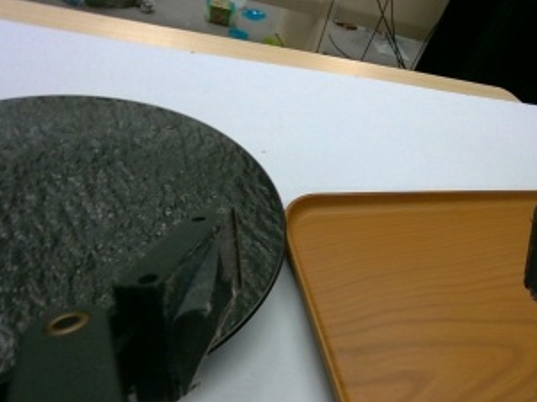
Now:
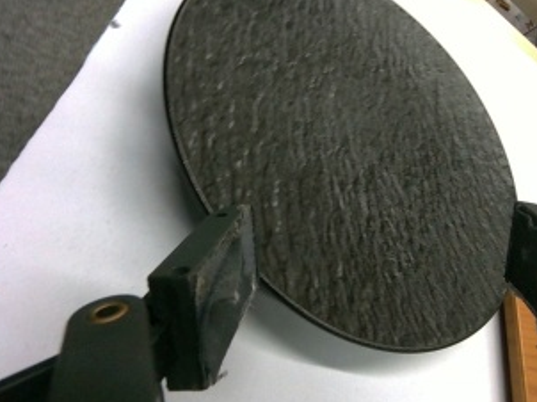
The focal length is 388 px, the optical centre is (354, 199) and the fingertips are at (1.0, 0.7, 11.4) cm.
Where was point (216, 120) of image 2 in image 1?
out of view
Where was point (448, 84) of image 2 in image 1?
[184, 134]
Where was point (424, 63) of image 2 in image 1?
[150, 130]
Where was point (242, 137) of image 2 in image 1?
out of view
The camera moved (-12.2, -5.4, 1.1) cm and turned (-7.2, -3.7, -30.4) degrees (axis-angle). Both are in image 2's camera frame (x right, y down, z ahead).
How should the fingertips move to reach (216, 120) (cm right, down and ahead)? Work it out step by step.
Match in image 1: out of view, so can't triangulate
Estimated depth: about 15.7 cm
Right of the camera = (x - centre x) * depth / focal length = (216 - 354) * 15.7 / 388 = -5.6 cm
Down from the camera = (y - centre y) * depth / focal length = (120 - 199) * 15.7 / 388 = -3.2 cm
From the fingertips = (right, down, depth) - fingertips = (-5.6, -3.2, 15.7) - (1.0, 0.7, 11.4) = (-6.6, -3.9, 4.3) cm
Between the fingers? no
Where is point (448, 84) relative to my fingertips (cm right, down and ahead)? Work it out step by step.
Match in image 1: (184, 134)
Lens distortion: small
Without the rotation = (184, 134) rotated by (7.2, 3.7, 30.4) degrees = (275, 13)
Parallax in x = 275 - 448 = -173 px
Pixels from centre = 275 - 354 = -79 px
Depth = (focal length * move right - pixels from centre * move ahead) / parallax = (388 * (-12.2) - (-79) * 1.1) / (-173) = (-4733.6 - (-86.9)) / (-173) = -4646.7 / (-173) = 26.9 cm
Right of the camera = (x - centre x) * depth / focal length = (448 - 354) * 26.9 / 388 = 6.5 cm
Down from the camera = (y - centre y) * depth / focal length = (84 - 199) * 26.9 / 388 = -8.0 cm
From the fingertips = (right, down, depth) - fingertips = (6.5, -8.0, 26.9) - (1.0, 0.7, 11.4) = (5.5, -8.7, 15.5) cm
Between the fingers? no
